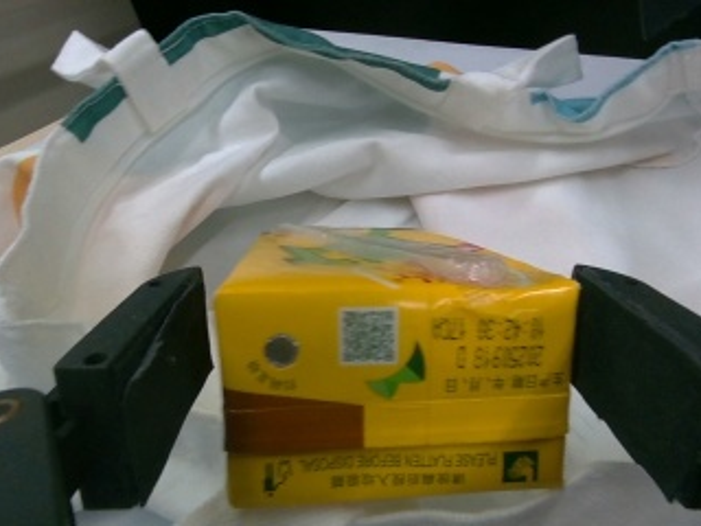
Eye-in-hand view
Along the viewing direction, how far away is pixel (577, 119), in cm? Digits only.
Answer: 23.2
For this image, determine the depth of pixel (397, 386). Measure in cm. Digits only.
Answer: 8.1
Pixel (97, 467) or pixel (340, 150): which one is nearer the camera?
Answer: pixel (97, 467)
Could you tell me how far apart pixel (156, 60) and pixel (272, 342) really are, in cm? Digits only.
Answer: 16.6
